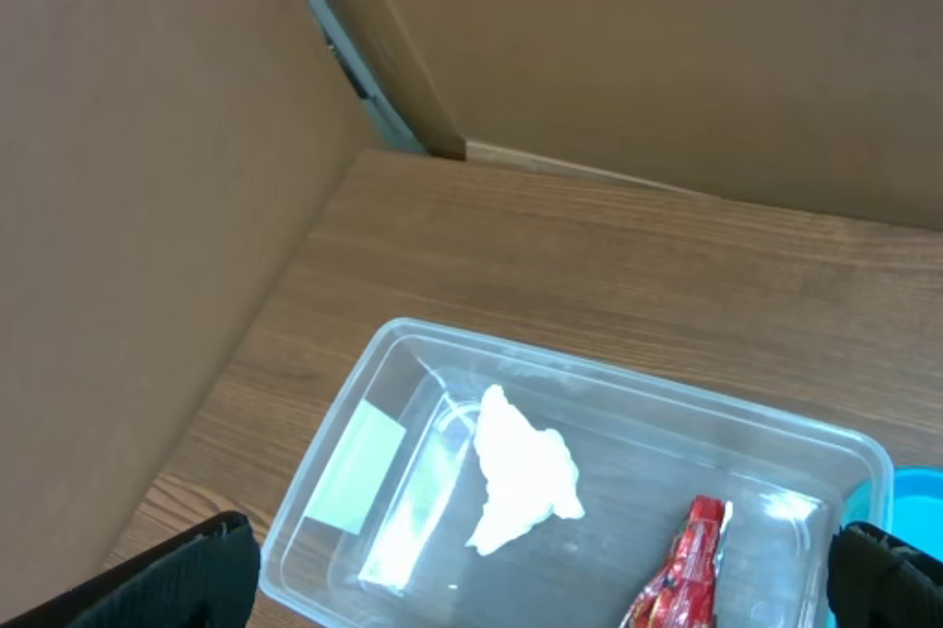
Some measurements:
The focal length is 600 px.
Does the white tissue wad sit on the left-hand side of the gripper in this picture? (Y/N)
Y.

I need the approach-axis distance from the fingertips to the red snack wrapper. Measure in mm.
Approximately 166 mm.

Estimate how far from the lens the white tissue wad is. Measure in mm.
Approximately 393 mm.

